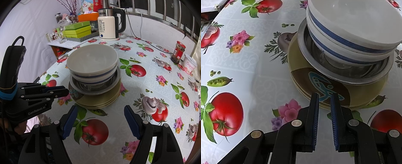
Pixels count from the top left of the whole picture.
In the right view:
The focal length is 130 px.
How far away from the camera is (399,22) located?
4.06 inches

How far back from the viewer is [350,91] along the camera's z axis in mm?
155

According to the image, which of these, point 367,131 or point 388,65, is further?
point 388,65

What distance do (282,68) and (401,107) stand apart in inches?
8.11

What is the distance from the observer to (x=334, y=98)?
4.27 inches

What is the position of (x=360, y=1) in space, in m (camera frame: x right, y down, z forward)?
(0.071, -0.098, 0.128)

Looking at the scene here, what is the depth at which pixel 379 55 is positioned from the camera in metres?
0.10

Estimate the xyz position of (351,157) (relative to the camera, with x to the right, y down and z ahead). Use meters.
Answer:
(0.061, 0.103, 0.147)

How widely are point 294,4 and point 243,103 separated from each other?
240mm

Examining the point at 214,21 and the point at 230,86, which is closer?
the point at 230,86

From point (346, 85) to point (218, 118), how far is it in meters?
0.20

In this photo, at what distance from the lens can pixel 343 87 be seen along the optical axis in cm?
15.9

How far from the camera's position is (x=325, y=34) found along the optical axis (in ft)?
0.33

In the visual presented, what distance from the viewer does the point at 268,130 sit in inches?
6.52

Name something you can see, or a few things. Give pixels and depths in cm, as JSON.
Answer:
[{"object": "steel bowl", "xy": [346, 74], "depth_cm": 13.6}]

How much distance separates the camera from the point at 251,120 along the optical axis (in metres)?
0.17

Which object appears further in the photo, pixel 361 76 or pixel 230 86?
pixel 230 86

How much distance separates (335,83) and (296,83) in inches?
1.92
